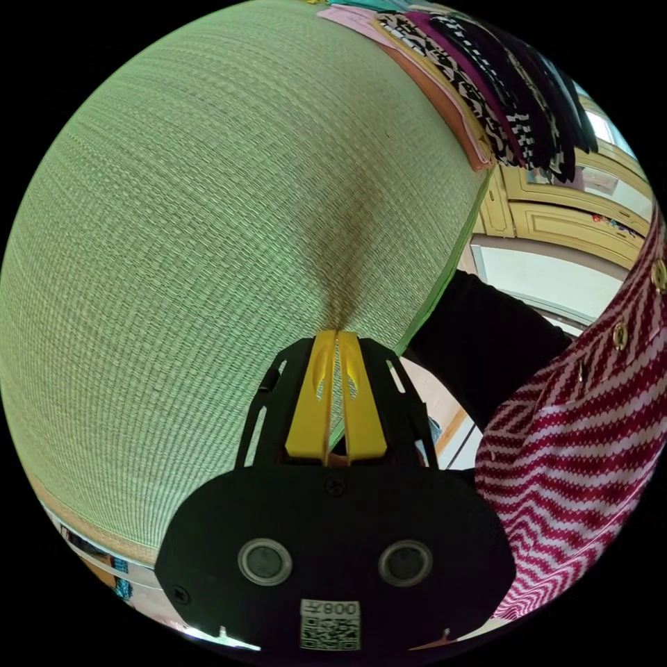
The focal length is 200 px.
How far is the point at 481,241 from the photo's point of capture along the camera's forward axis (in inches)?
75.28

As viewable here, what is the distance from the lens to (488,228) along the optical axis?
171.4 cm
